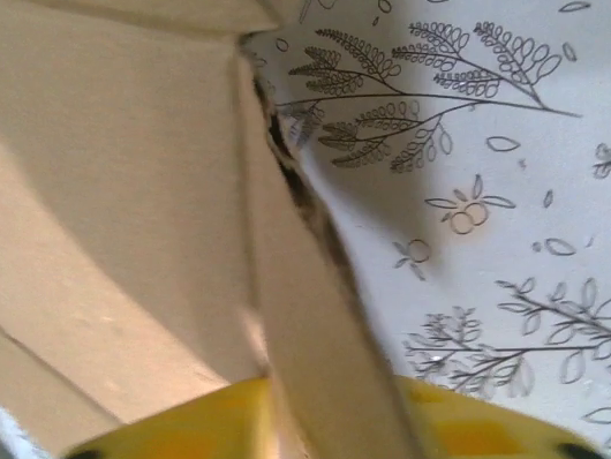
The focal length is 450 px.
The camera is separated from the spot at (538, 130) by 8.7cm.
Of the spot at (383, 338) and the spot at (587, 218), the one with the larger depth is the spot at (383, 338).
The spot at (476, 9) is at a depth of 9.2cm.
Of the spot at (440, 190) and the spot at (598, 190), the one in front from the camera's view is the spot at (598, 190).
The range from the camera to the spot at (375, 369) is 8.3cm.
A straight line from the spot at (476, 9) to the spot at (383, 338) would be 7.9cm long.
